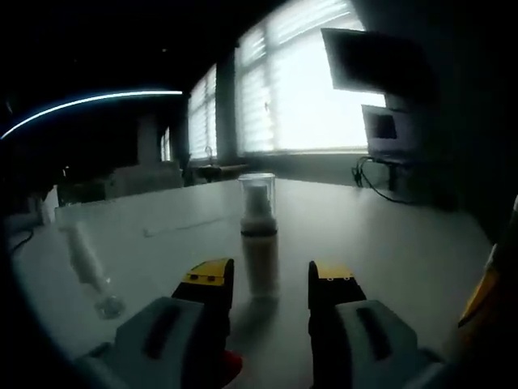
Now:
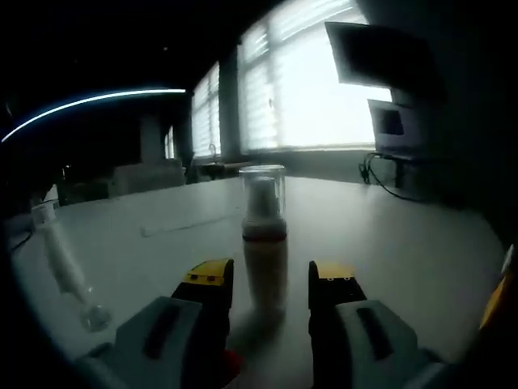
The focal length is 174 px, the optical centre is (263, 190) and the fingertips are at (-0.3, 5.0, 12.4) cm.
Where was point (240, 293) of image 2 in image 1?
[240, 292]
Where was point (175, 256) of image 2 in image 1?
[176, 255]
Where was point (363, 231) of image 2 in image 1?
[356, 233]
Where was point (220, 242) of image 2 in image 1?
[219, 242]
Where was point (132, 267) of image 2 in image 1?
[135, 265]
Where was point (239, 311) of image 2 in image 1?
[238, 305]
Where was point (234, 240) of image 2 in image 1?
[232, 240]
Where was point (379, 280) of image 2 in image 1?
[372, 279]
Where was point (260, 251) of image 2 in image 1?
[257, 250]
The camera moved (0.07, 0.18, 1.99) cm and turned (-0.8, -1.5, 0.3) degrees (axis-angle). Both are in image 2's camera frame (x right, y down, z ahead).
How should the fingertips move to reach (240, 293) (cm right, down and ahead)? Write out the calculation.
In image 1: (240, 292)
Lens distortion: too large to triangulate
Depth by eye ≈ 16.0 cm
Right of the camera ≈ -2.4 cm
Down from the camera ≈ 11.0 cm
From the fingertips = (right, down, depth) − fingertips = (-2.4, 11.0, 16.0) − (-0.3, 5.0, 12.4) = (-2.1, 6.0, 3.6) cm
Between the fingers? no
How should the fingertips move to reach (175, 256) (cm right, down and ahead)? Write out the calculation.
In image 1: (176, 255)
Lens distortion: too large to triangulate
Depth by eye ≈ 23.7 cm
Right of the camera ≈ -14.1 cm
Down from the camera ≈ 10.6 cm
From the fingertips = (right, down, depth) − fingertips = (-14.1, 10.6, 23.7) − (-0.3, 5.0, 12.4) = (-13.8, 5.6, 11.3) cm
Between the fingers? no
